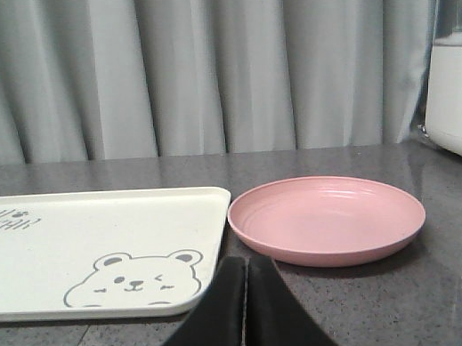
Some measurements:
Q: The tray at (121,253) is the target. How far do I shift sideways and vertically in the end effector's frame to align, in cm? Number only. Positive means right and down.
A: -12.3, 15.9
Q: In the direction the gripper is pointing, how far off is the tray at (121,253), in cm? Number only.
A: 28.9
